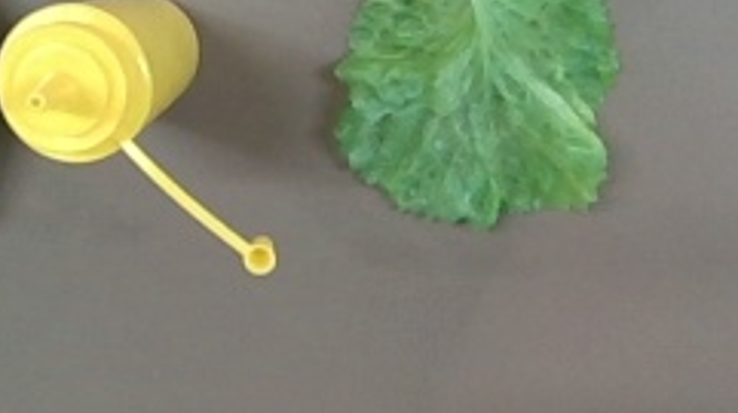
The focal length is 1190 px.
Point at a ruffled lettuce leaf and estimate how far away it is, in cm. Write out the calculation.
Pixel: (476, 56)
Opposite edges: (362, 3), (618, 49)
Span in pixels = sqrt((618 - 362)**2 + (49 - 3)**2) = 260 px
Actual span ~ 10.7 cm
Depth = focal length * actual span / span in pixels = 1190 * 10.7 / 260 = 49.0 cm
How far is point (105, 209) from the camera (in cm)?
51.2
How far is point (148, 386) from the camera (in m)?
0.534
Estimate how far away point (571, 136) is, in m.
0.482
